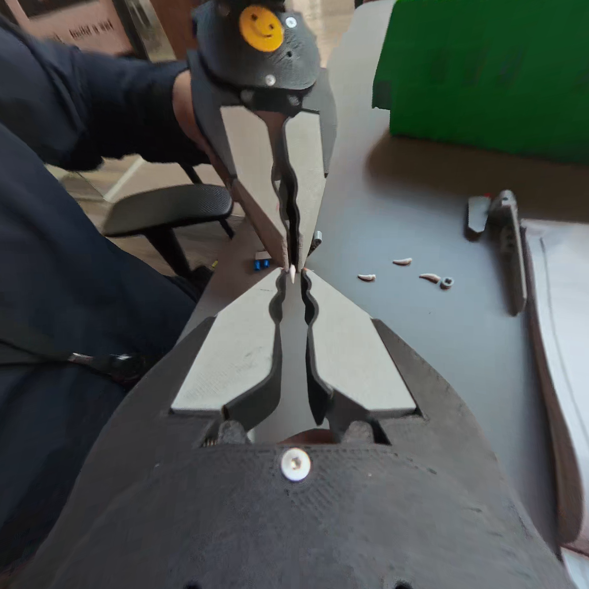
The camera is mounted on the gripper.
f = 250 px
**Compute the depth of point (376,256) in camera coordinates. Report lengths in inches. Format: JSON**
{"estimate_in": 7.9}

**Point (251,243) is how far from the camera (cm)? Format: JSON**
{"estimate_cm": 23.4}

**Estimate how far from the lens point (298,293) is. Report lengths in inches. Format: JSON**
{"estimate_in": 7.8}

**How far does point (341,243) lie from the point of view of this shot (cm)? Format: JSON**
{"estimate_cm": 21.4}

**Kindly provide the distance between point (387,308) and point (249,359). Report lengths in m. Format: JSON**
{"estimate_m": 0.131}

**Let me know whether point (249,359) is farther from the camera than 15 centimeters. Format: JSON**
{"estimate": false}

